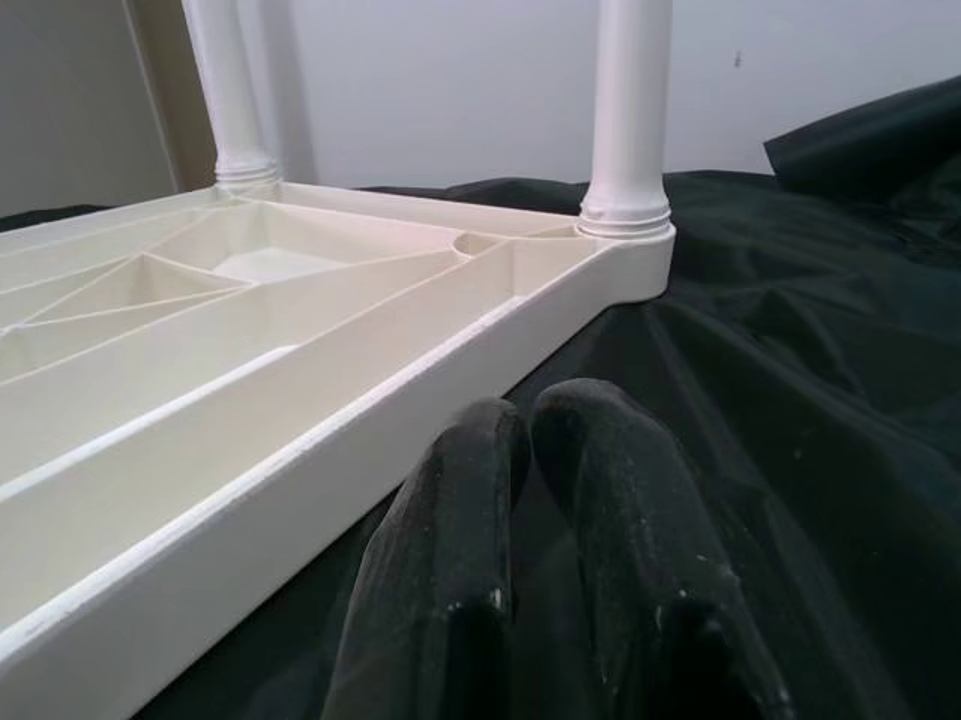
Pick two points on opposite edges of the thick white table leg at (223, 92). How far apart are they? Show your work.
Real size ≈ 3.9 cm
Edges: (204, 96), (251, 87)
Size in pixels = √((251 − 204)² + (96 − 87)²) = 48 px
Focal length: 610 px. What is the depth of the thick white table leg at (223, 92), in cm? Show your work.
Distance = focal length × real size ÷ size in pixels = 610 × 3.9 ÷ 48 = 49.6 cm
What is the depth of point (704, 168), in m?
0.48
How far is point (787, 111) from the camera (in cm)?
45.6
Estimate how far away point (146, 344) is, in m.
0.22
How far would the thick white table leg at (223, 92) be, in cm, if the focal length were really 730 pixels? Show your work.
Distance = focal length × real size ÷ size in pixels = 730 × 3.9 ÷ 48 = 59.3 cm
